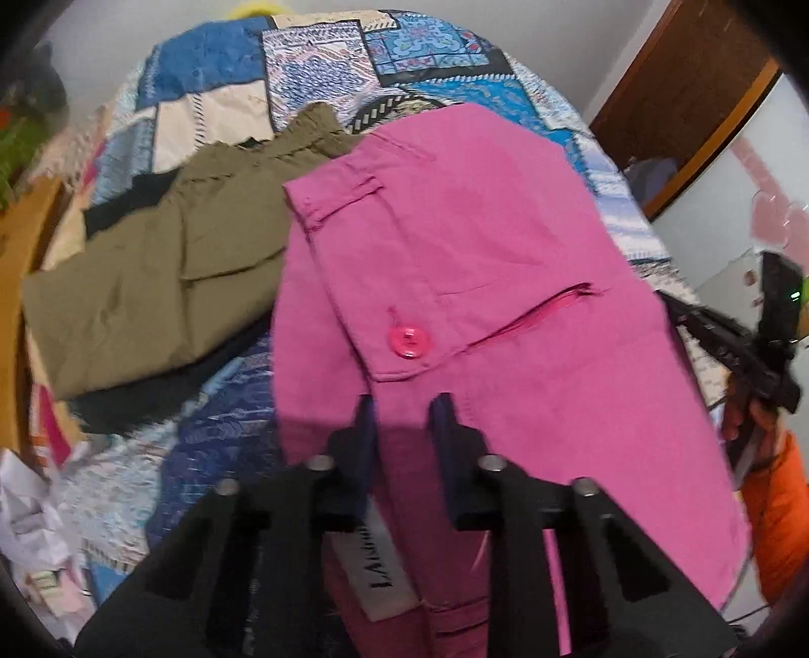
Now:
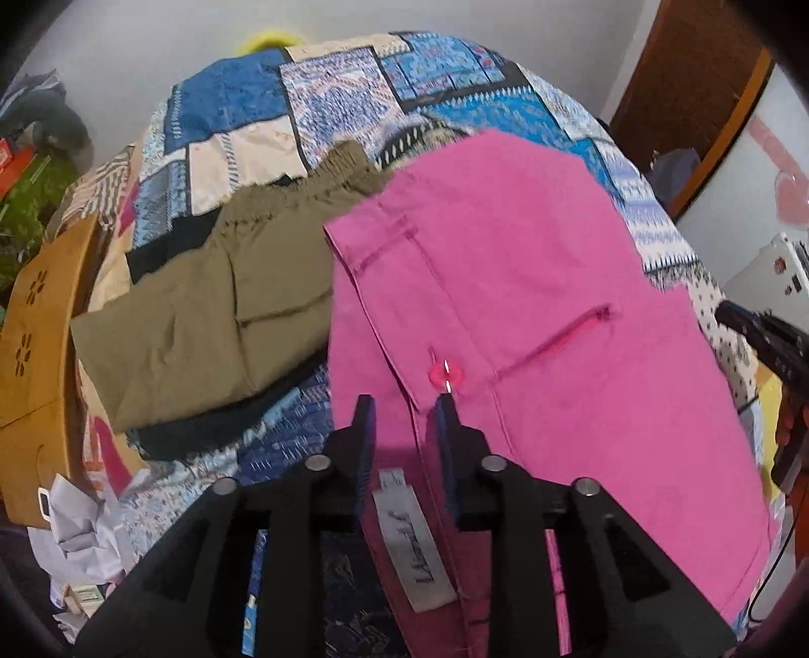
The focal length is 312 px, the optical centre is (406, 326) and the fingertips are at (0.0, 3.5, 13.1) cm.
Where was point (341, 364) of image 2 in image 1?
[287, 328]
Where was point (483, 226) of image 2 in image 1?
[455, 191]
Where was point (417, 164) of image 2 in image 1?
[390, 128]
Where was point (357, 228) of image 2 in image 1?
[319, 185]
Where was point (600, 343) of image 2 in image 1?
[578, 322]
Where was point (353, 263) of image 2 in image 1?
[311, 220]
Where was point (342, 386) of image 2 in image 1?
[286, 352]
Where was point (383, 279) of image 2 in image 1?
[343, 237]
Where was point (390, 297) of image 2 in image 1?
[349, 256]
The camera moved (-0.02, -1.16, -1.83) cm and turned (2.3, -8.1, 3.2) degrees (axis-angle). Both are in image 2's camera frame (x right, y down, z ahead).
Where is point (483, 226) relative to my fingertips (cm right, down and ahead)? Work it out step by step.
Match in image 1: (455, 191)
Lens distortion: too large to triangulate
Depth by eye ≈ 18.5 cm
Right of the camera ≈ 4.9 cm
Down from the camera ≈ -6.3 cm
From the fingertips = (right, down, depth) − fingertips = (4.9, -6.3, 18.5) − (0.0, 3.5, 13.1) = (4.9, -9.8, 5.4) cm
Would the fingertips close on that exact spot? no
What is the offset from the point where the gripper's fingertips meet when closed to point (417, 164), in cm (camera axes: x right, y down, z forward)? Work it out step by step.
Match in image 1: (390, 128)
Lens distortion: too large to triangulate
Depth by eye ≈ 21.4 cm
Right of the camera ≈ 0.9 cm
Down from the camera ≈ -12.3 cm
From the fingertips = (right, down, depth) − fingertips = (0.9, -12.3, 21.4) − (0.0, 3.5, 13.1) = (0.9, -15.8, 8.3) cm
Would the fingertips close on that exact spot? no
